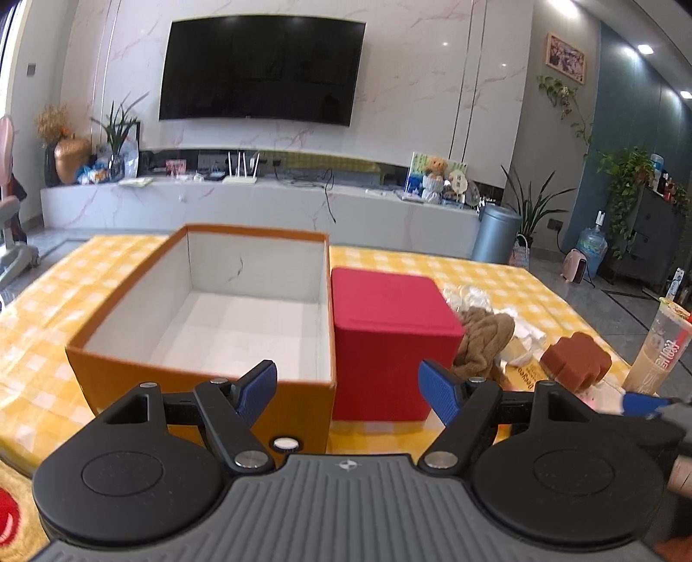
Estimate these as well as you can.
Prompt: distance from camera to point 517,131 (metres)?
Response: 1.80

Prompt: Which is nearer to the camera, would you say: point 550,362 or point 129,213?
Response: point 550,362

Prompt: Point 129,213 is how far from point 517,131 (metres)?
Response: 2.55

Prompt: What's the z-distance of point 309,213 from the camera (metres)?
Response: 1.71

Prompt: How much distance separates the camera from point 254,114 (metres)?
Response: 1.55

Prompt: For point 315,361 and point 341,167, which is farther from the camera?
Response: point 341,167

